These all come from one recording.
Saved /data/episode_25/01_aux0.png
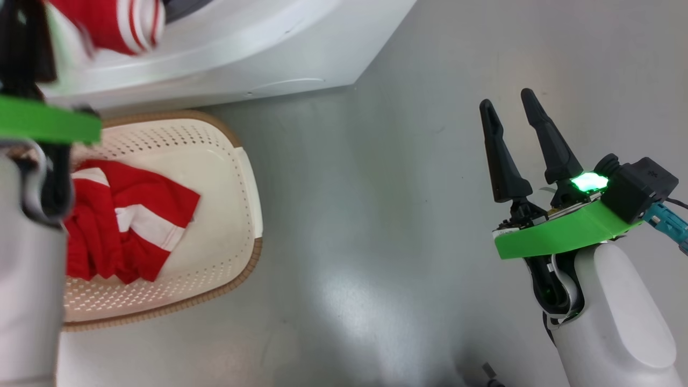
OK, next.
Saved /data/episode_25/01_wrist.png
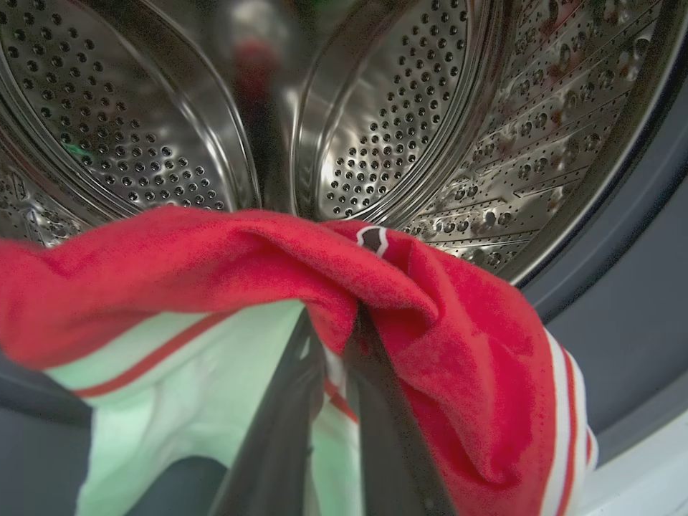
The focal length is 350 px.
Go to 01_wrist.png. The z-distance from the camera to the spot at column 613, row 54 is 0.257 metres.
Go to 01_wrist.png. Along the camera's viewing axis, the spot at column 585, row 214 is 0.174 metres out.
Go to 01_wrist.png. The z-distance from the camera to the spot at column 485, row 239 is 0.352 metres.
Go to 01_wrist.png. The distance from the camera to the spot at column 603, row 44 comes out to 0.263 metres.
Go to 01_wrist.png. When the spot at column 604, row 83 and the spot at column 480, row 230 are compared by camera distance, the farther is the spot at column 480, row 230.
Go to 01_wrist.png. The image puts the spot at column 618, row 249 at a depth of 0.152 metres.
